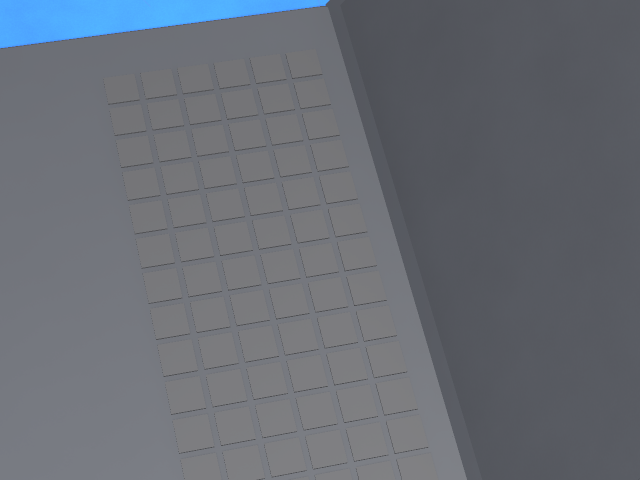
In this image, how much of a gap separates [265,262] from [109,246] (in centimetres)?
7.5

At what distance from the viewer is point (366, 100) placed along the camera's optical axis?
30.48 inches

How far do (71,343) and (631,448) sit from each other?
0.845 feet

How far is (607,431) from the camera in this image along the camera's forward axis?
0.621 m

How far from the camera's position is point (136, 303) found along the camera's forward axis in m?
0.714

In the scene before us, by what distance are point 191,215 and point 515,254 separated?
16.3cm

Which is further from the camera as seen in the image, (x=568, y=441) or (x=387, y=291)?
(x=387, y=291)

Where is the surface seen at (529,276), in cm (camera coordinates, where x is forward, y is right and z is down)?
(66.7, 9.2, 1.6)

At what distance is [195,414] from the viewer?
27.13 inches

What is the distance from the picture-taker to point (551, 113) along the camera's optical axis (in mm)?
666

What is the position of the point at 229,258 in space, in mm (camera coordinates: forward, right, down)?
(730, -43, 9)

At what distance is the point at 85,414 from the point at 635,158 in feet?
0.874

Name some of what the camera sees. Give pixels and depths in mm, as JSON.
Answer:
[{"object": "laptop", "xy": [325, 246], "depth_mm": 737}]

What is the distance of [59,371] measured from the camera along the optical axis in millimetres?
693

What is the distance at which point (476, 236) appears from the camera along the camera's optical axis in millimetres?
697

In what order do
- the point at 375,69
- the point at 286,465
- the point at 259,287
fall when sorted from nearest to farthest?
the point at 286,465 < the point at 259,287 < the point at 375,69

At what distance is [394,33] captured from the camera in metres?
0.761

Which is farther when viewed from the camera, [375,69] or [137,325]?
[375,69]
